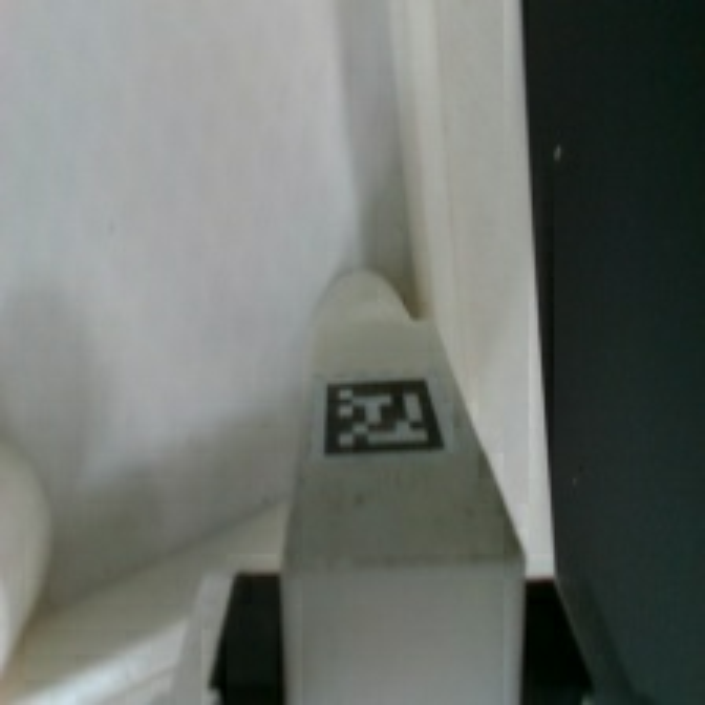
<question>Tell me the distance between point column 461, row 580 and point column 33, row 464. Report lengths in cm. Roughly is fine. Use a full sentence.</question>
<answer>The Euclidean distance from point column 461, row 580 to point column 33, row 464 measures 14 centimeters.</answer>
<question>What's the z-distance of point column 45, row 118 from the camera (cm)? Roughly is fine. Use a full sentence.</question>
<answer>The distance from the camera to point column 45, row 118 is 13 centimeters.</answer>
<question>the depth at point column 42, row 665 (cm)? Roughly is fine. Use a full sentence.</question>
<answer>The distance between the lens and point column 42, row 665 is 14 centimeters.</answer>
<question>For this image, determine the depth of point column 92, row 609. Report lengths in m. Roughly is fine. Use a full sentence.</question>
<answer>Point column 92, row 609 lies at roughly 0.15 meters from the camera.</answer>
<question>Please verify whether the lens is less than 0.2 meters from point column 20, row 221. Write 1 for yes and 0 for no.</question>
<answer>1</answer>
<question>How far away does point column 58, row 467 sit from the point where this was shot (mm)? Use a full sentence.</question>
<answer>Looking through the camera, point column 58, row 467 is about 148 millimeters away.</answer>
